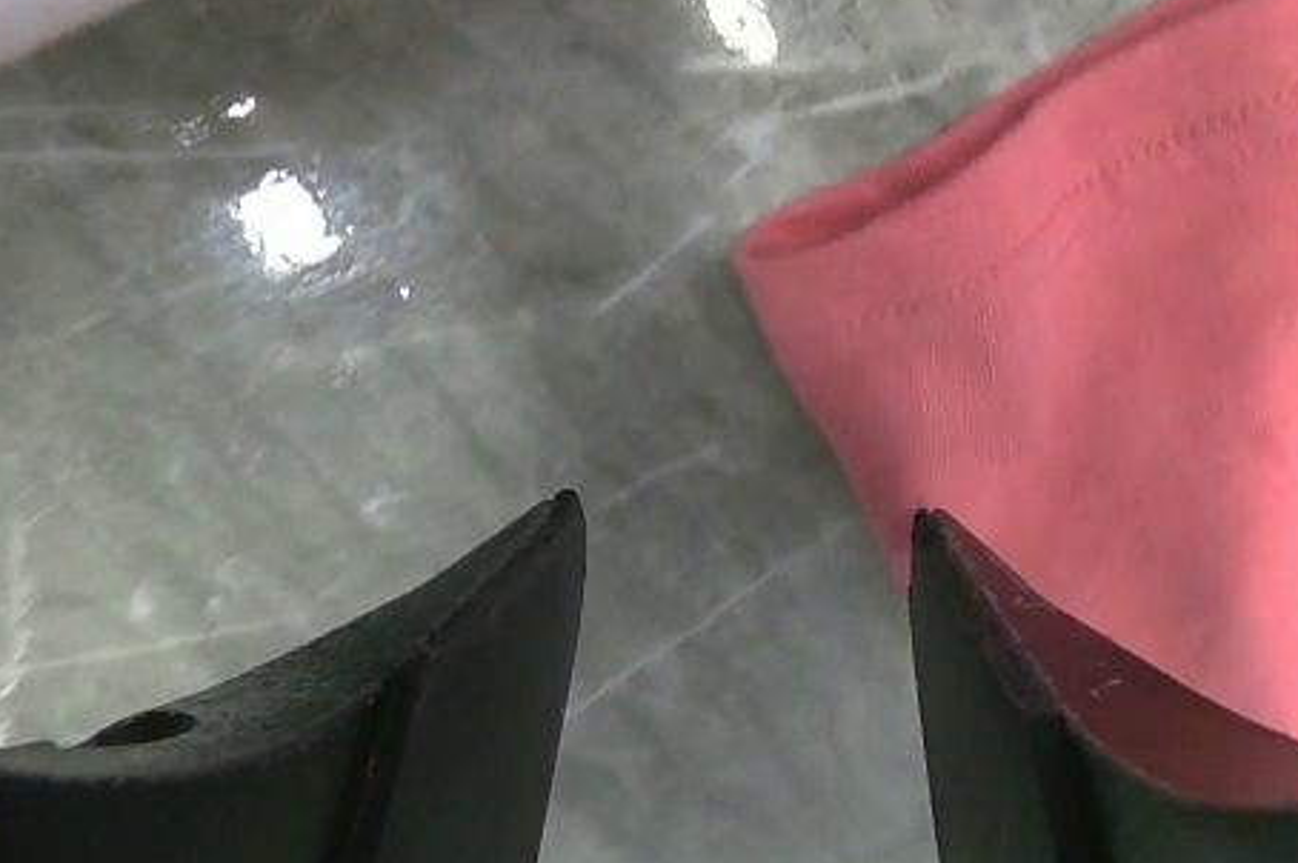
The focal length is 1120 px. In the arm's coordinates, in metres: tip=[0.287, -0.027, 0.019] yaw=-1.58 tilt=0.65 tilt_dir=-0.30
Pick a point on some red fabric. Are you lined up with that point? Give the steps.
Red fabric: at (1285, 324)
Going straight down, the gripper lands at: (730, 499)
Offset right in the image ~ 0.084 m
Offset up in the image ~ 0.024 m
Image right, in the arm's axes = (cos(yaw), sin(yaw)) = (cos(-1.58), sin(-1.58)) = (-0.009, -1.000)
Image up, in the arm's axes = (-sin(yaw), cos(yaw)) = (1.000, -0.009)
Move = offset right * image right + offset up * image up = 0.084 * (-0.009, -1.000) + 0.024 * (1.000, -0.009) = (0.023, -0.084) m
Target = tip + move = (0.287, -0.027) + (0.023, -0.084) = (0.310, -0.111) m
Length of the move = sqrt(0.023**2 + (-0.084)**2) = 0.087 m
Lined up (within 0.02 m)? 0.087 >= 0.02, so no
